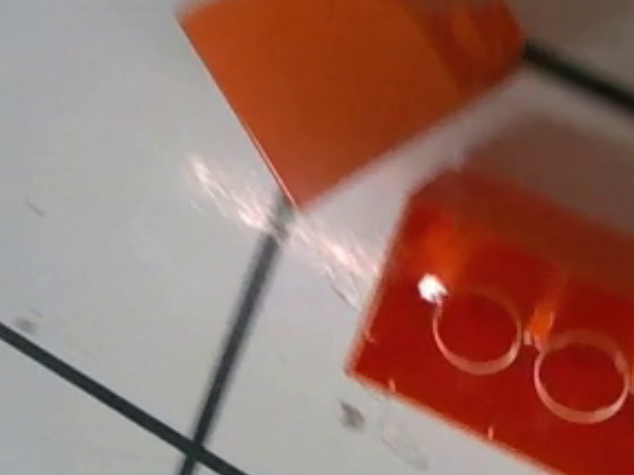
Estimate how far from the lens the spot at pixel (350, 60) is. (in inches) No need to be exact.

4 in

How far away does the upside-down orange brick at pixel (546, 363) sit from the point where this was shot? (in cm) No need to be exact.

12 cm

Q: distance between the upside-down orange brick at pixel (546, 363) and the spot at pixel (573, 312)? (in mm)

9 mm

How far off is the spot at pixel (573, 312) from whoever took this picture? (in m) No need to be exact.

0.12 m

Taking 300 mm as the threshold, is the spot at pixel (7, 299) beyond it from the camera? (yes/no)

No

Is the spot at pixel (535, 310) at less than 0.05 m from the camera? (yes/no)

No

